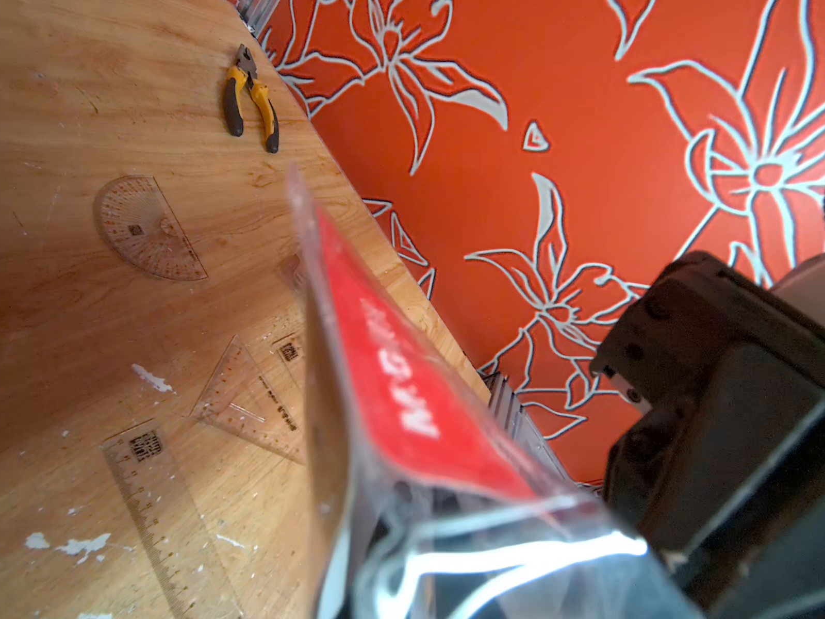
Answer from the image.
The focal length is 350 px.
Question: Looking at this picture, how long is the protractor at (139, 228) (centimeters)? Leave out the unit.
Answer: 8.6

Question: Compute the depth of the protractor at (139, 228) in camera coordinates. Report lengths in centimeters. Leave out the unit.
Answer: 27.6

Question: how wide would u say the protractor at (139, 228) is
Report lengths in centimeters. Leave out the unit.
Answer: 5.3

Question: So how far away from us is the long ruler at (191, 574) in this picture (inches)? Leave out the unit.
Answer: 8.3

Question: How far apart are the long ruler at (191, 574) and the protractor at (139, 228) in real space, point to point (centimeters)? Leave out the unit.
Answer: 23.5

